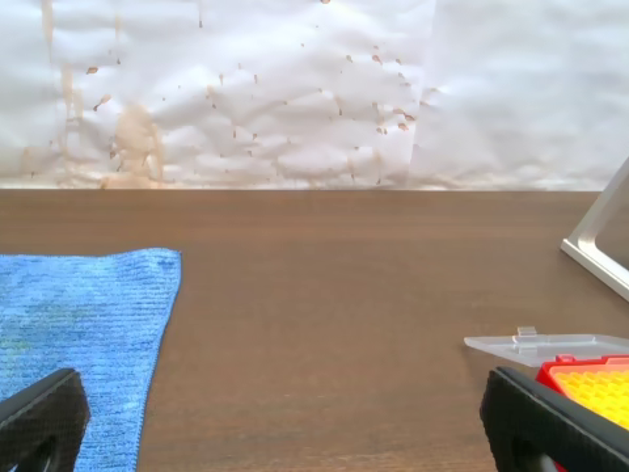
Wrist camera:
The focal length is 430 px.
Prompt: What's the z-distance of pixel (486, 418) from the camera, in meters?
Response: Pixel (486, 418) sits about 0.094 m away.

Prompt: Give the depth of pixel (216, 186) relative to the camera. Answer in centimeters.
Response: 62.0 cm from the camera.

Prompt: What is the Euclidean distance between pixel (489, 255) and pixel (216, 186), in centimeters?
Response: Roughly 37.5 cm in a straight line.

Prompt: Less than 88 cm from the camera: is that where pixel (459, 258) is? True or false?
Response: True

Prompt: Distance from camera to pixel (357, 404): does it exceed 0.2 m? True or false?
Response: True

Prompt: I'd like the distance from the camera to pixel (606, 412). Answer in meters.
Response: Approximately 0.252 m.

